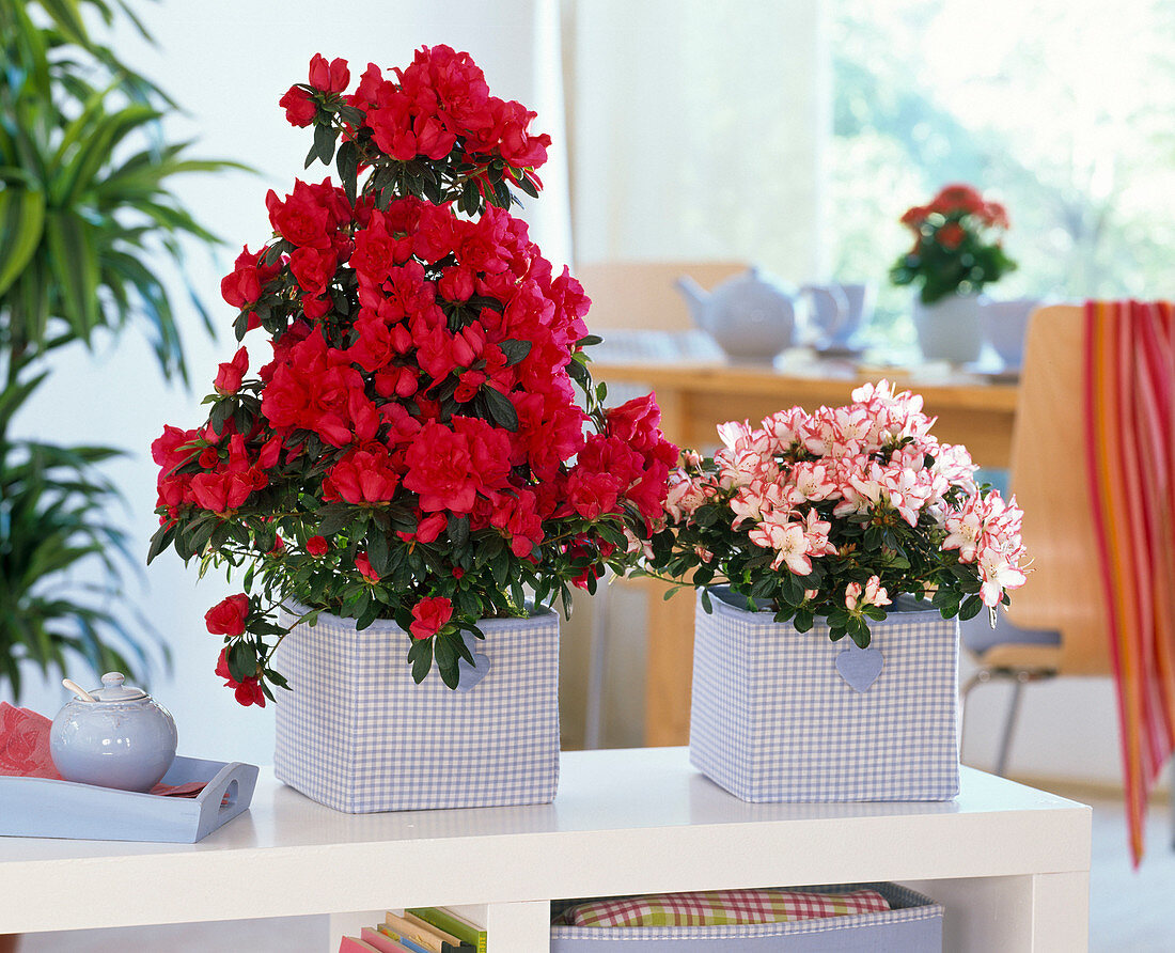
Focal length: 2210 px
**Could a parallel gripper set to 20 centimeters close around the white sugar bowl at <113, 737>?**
yes

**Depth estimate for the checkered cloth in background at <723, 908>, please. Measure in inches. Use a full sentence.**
Measured from the camera, the checkered cloth in background at <723, 908> is 68.0 inches away.

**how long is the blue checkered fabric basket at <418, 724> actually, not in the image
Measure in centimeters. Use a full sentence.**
The estimate for the length of the blue checkered fabric basket at <418, 724> is 21.4 centimeters.

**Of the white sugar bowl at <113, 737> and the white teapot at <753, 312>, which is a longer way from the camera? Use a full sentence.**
Of the white sugar bowl at <113, 737> and the white teapot at <753, 312>, the more distant from the viewpoint is the white teapot.

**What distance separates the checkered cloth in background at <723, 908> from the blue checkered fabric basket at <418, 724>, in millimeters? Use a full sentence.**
The distance from the checkered cloth in background at <723, 908> to the blue checkered fabric basket at <418, 724> is 285 millimeters.

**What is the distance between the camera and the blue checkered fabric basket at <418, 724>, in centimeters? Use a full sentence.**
The blue checkered fabric basket at <418, 724> lies at roughly 166.6 centimeters from the camera.

